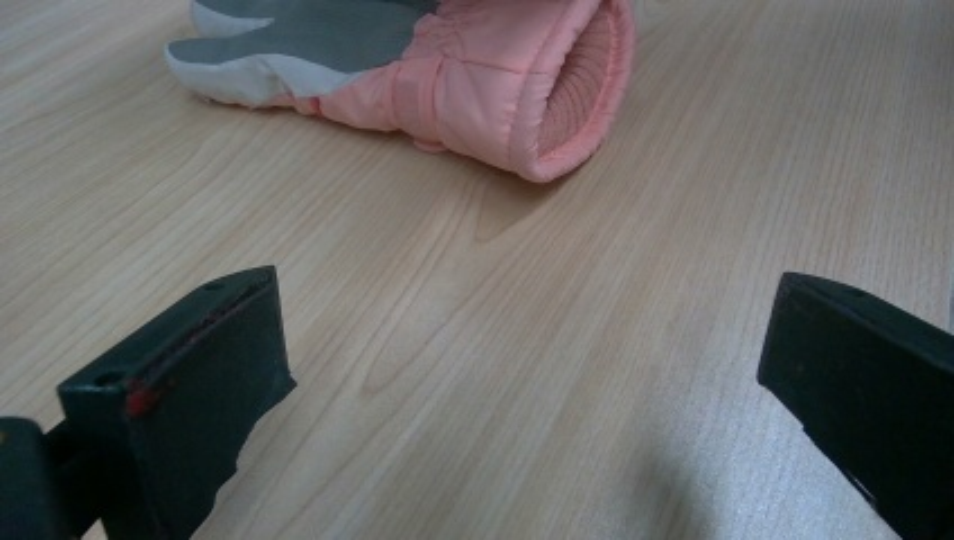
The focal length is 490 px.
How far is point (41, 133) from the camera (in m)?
0.219
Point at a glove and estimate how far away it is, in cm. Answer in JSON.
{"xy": [491, 75], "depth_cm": 14.7}
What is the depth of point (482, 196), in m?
0.172
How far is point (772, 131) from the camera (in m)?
0.181
